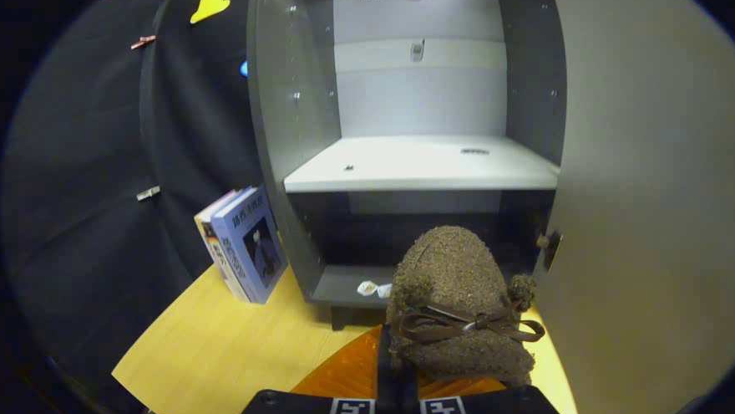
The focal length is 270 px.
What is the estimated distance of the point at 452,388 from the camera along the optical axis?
0.074m

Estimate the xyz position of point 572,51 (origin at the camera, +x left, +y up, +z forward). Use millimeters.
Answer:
(-207, 194, 180)

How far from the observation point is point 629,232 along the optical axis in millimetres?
135

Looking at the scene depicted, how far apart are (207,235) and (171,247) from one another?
600 mm

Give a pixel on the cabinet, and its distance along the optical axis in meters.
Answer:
(409, 110), 0.509 meters

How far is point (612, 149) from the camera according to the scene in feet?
0.506

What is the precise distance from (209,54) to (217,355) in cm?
89.3

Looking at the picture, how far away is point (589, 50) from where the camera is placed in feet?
0.491

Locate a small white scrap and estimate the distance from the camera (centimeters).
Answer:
[372, 287], 37.7 centimeters

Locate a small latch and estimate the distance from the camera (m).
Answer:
(549, 244), 0.277 m

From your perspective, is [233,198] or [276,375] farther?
[233,198]

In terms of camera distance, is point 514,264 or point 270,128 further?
point 514,264

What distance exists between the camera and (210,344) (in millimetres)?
413

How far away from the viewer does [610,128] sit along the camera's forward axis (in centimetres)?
15.4

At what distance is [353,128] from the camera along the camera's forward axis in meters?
0.548

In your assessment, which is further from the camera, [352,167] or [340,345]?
[340,345]

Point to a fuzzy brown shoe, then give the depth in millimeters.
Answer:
(458, 302), 118 millimeters

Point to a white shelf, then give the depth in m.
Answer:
(422, 165), 0.328 m

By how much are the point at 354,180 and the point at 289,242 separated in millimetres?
124

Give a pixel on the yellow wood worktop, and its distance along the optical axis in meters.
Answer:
(235, 353), 0.396 meters

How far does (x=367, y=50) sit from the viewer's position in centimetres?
46.0

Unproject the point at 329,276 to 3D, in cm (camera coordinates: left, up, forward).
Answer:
(6.1, -12.3, 41.2)

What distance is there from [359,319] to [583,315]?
373mm
